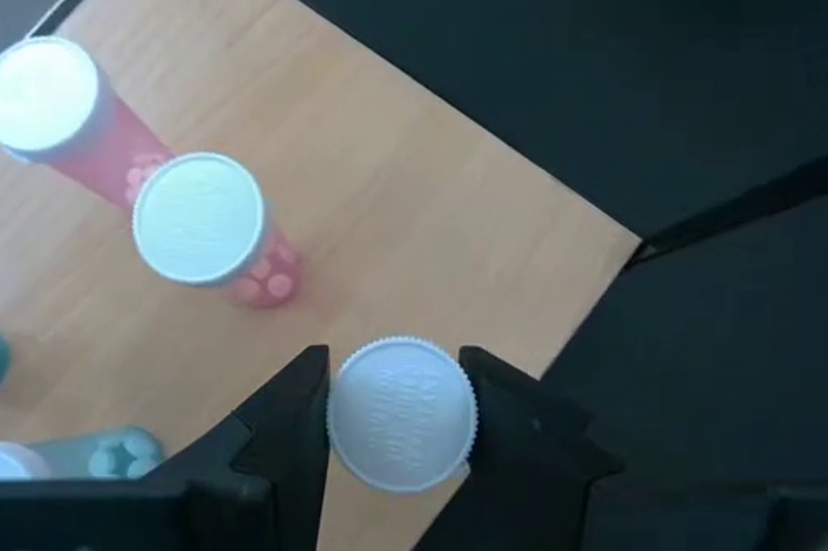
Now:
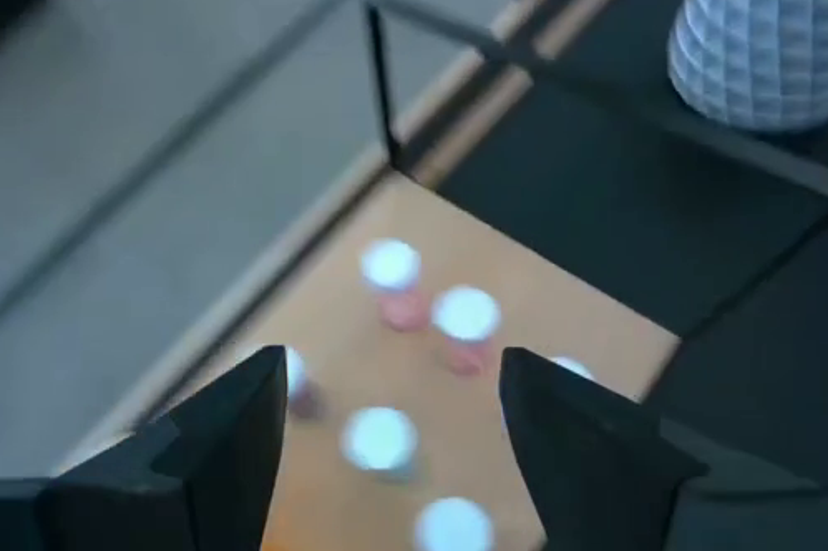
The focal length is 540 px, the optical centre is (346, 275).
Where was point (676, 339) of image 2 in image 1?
[635, 241]
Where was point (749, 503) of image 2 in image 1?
on the gripper
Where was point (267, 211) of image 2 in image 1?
hidden
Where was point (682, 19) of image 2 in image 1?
out of view
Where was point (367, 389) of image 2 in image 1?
[95, 334]
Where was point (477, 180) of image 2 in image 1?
out of view
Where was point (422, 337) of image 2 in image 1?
hidden
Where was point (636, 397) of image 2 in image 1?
[559, 344]
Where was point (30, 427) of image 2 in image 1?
out of view
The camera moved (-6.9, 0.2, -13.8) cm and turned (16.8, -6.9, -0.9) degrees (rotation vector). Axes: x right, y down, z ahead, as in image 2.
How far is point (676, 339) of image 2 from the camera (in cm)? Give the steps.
In image 1: (635, 241)
Lens distortion: small
Without the rotation = (635, 241) rotated by (-16.8, 6.9, 0.9) degrees = (734, 411)
Disparity in y = 411 - 339 = 72 px
Pixels from centre = 411 - 275 = 136 px
Depth = (focal length × move down - pixels from centre × move ahead) / disparity = (540 × 0.2 - 136 × (-13.8)) / 72 = (108 - (-1876.8)) / 72 = 1984.8 / 72 = 27.6 cm
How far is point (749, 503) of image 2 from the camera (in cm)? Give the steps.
In image 1: it moves with the camera, so can't triangulate
Depth ≈ 4.8 cm
